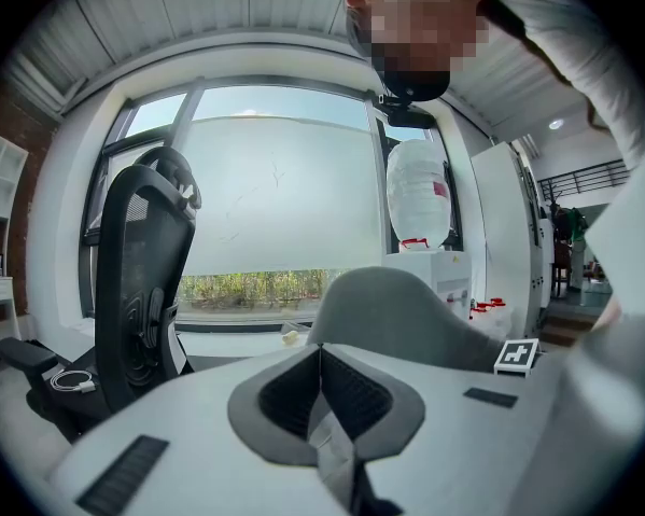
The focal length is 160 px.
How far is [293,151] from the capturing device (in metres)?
1.091

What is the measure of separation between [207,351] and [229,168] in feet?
3.787

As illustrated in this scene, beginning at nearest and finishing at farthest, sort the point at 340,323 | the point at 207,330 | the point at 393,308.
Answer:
1. the point at 340,323
2. the point at 393,308
3. the point at 207,330

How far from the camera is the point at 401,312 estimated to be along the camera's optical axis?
333 mm

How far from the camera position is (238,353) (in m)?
0.645

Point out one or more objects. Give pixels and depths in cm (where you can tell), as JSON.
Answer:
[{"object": "chair", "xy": [397, 309], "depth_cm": 33.4}, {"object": "water dispenser", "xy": [423, 201]}]

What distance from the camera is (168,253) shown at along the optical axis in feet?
1.315

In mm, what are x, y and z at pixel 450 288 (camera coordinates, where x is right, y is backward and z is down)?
(462, -498, 106)

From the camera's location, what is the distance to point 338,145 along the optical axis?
3.890 ft

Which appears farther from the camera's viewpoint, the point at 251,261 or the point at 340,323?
the point at 251,261

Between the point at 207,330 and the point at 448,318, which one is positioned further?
the point at 207,330

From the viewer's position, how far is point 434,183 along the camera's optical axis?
0.543 meters

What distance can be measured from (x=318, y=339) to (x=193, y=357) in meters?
0.702

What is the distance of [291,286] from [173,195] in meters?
0.879

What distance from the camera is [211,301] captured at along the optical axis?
98.7 cm

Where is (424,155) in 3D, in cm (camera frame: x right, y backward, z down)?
(42.0, -54.7, -42.0)

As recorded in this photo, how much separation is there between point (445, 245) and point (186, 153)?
247.1cm

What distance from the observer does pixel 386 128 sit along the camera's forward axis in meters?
1.358
